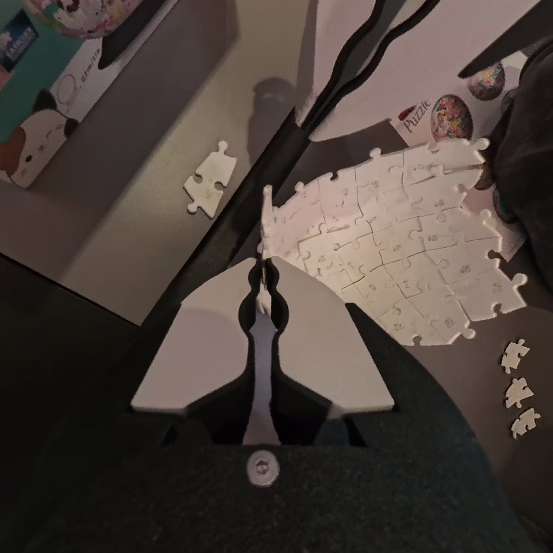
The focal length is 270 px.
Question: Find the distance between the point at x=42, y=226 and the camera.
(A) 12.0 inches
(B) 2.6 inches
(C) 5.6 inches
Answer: C

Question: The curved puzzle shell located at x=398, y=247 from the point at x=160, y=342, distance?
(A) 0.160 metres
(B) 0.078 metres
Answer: A

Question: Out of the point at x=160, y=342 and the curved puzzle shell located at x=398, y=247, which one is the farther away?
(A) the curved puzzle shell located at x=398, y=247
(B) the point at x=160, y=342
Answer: A

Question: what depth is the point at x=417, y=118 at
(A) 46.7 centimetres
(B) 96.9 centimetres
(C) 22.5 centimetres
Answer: C

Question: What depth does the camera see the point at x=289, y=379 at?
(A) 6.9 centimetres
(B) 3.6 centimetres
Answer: A

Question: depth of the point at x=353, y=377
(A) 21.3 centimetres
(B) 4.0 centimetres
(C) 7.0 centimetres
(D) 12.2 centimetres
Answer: C

